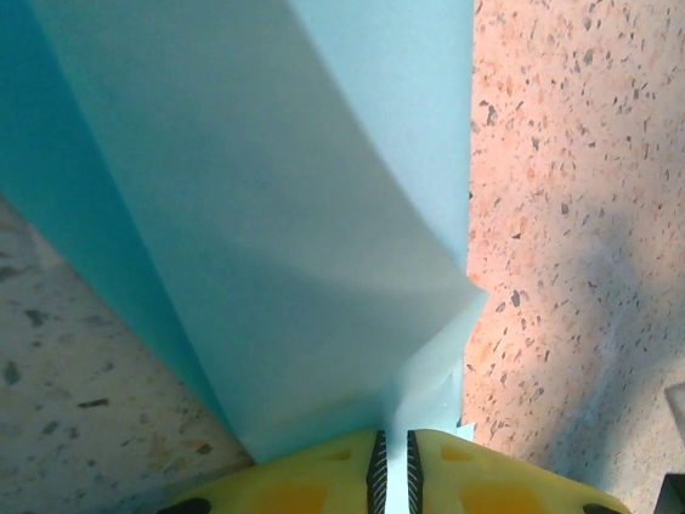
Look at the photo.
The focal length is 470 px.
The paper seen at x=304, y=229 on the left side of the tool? Yes.
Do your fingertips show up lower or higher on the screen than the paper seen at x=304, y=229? Lower.
